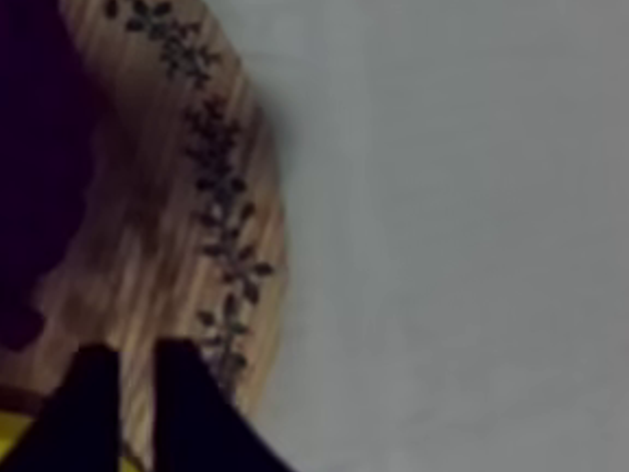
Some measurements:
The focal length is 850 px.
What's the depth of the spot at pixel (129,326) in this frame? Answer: 11.9 inches
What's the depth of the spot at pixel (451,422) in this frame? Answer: 14.6 inches
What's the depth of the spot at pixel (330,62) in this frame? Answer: 12.8 inches
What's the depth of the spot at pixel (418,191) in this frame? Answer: 13.7 inches
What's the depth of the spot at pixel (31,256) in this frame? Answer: 9.8 inches
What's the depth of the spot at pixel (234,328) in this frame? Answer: 12.3 inches
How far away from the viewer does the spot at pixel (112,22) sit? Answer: 11.2 inches
